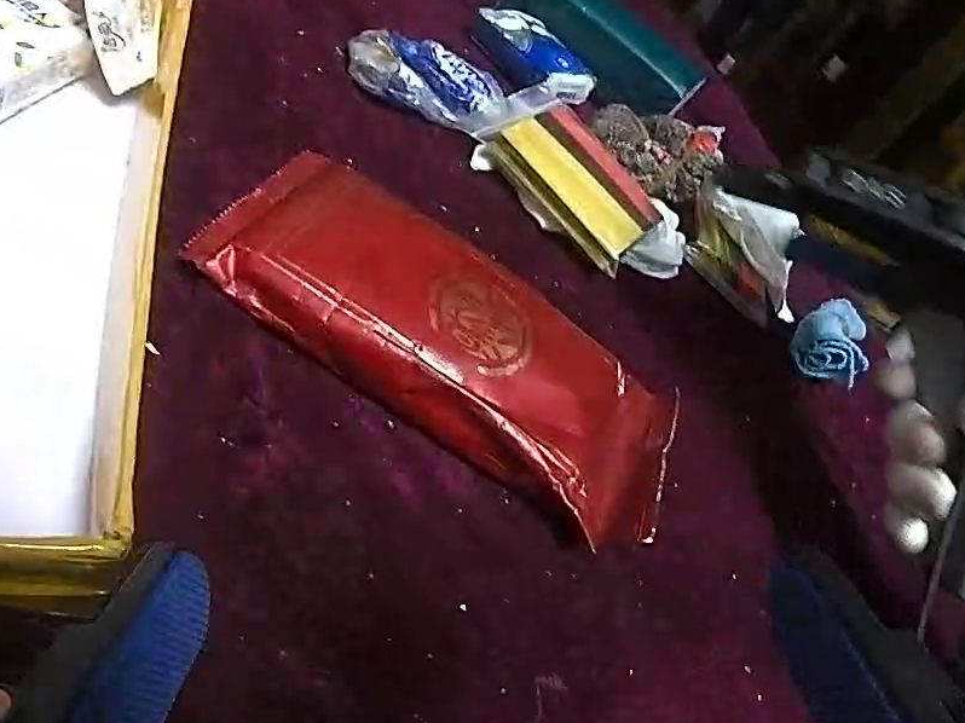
Question: To drag the gold-rimmed tray @ x=142, y=184 away from the centre of the photo, which way should it be pulled, right or left?
Answer: Left

Question: Which side of the gold-rimmed tray @ x=142, y=184 do I nudge, left or right, so it ends up closer to the middle of the image?
Answer: Left

